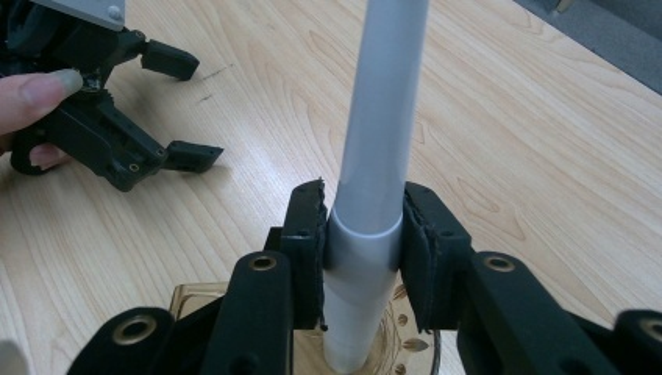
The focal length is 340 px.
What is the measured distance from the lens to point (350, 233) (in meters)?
0.088

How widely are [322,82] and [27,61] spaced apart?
19.4 cm

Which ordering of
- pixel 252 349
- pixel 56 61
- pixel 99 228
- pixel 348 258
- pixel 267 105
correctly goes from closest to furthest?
1. pixel 252 349
2. pixel 348 258
3. pixel 56 61
4. pixel 99 228
5. pixel 267 105

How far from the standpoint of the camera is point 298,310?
3.10 inches

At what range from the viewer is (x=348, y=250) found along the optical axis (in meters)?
0.089

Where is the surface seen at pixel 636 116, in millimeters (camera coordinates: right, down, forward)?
(249, -57, 274)

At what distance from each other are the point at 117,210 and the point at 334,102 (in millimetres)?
186

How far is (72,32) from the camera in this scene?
175 mm

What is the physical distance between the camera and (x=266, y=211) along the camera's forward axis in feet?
0.803

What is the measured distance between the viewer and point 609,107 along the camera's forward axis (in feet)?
0.913

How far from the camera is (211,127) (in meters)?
0.278

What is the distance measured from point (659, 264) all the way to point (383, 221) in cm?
25.1

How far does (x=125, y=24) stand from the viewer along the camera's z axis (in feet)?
1.083

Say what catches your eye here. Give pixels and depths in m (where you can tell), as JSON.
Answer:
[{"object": "clear amber-tinted glass cup", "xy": [408, 332]}, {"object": "pale grey tube", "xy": [383, 117], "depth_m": 0.076}]

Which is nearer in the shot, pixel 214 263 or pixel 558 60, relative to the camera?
pixel 214 263

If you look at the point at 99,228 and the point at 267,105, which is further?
the point at 267,105

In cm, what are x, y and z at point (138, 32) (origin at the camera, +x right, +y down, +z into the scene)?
(-14.8, -11.9, 25.9)

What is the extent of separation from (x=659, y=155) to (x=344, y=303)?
298 millimetres
